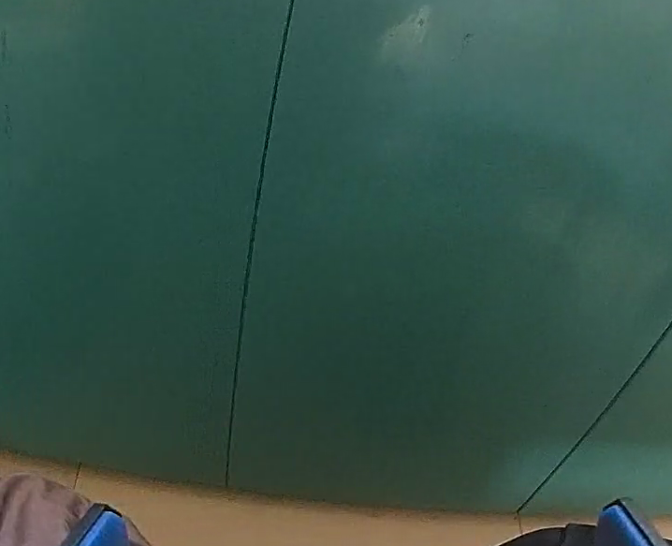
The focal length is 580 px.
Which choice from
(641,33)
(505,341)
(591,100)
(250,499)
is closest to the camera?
(641,33)

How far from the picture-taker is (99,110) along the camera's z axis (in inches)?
14.48

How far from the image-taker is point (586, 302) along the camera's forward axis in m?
0.470

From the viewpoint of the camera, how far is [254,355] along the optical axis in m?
0.523

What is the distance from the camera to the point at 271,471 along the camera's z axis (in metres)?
0.652

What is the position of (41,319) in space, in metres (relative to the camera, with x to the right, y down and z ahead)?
(-0.279, 0.037, 0.495)

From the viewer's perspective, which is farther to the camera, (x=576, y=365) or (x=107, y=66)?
(x=576, y=365)

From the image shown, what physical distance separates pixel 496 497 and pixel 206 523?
0.382 meters

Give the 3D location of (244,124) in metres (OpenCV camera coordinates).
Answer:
(-0.062, -0.101, 0.378)

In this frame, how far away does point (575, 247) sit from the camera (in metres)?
0.433

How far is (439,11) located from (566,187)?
163 millimetres

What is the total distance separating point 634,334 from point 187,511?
573mm

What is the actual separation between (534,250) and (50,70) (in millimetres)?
385

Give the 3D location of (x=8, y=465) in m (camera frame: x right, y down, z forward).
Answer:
(-0.438, 0.240, 0.643)

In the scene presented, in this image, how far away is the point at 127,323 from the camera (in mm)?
497

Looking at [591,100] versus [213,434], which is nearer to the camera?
[591,100]

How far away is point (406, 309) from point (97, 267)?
263 millimetres

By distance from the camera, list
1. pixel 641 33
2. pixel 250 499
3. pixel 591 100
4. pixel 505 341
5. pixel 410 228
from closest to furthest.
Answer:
pixel 641 33
pixel 591 100
pixel 410 228
pixel 505 341
pixel 250 499

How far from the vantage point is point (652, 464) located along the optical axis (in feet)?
2.113

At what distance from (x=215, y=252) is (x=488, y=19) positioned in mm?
264

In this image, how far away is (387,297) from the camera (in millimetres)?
474

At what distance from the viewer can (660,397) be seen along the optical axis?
0.553 m

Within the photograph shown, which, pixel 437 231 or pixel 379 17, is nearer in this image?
pixel 379 17
